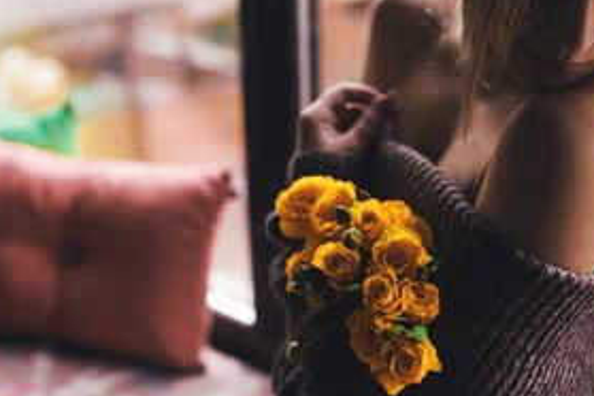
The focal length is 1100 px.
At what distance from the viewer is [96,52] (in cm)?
258

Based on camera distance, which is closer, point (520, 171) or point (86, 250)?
point (520, 171)

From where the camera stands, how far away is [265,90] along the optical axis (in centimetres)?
181

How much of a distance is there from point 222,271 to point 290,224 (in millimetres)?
1201

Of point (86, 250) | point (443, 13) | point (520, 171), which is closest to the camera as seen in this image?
point (520, 171)

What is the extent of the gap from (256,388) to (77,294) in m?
0.35

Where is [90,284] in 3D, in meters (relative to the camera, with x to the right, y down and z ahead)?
(-0.35, 0.15, 1.93)

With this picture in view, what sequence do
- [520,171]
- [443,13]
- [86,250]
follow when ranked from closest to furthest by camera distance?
[520,171] < [443,13] < [86,250]

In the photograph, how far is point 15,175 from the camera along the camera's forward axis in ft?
6.53

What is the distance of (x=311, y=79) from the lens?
1.80m

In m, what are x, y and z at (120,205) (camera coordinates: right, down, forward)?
(-0.30, 0.01, 1.91)

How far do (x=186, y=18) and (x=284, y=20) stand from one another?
0.60 meters

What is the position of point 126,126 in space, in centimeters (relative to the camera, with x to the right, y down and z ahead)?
(-39, -16, 253)

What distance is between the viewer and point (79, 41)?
2.60m

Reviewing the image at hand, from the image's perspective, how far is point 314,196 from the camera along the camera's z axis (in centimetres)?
102

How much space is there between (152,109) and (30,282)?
0.65 meters

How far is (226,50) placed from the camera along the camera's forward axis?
2.13 metres

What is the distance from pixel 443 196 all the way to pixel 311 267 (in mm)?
142

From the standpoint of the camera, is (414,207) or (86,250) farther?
(86,250)

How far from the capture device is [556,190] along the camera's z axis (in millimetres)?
938

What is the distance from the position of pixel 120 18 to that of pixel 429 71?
4.68 ft

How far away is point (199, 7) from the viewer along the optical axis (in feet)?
7.27

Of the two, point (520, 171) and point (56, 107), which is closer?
point (520, 171)
